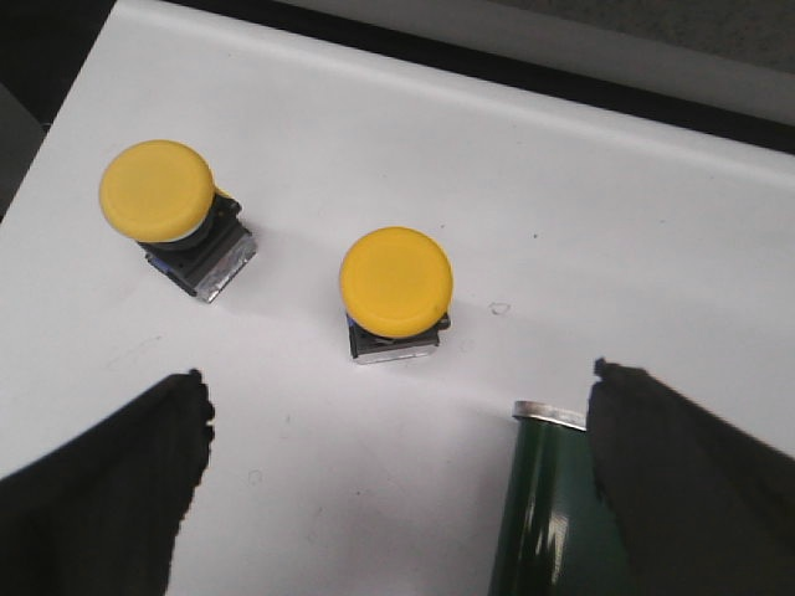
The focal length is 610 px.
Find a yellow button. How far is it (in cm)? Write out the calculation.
Location: (395, 273)
Endpoints: (340, 282), (452, 282)
Size in pixels = 452 − 340 = 112 px
Real size ≈ 3.7 cm
Distance = focal length × real size / size in pixels = 610 × 3.7 / 112 = 20.2 cm
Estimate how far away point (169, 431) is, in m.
0.10
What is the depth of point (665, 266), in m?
0.28
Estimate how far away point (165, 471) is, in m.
0.09
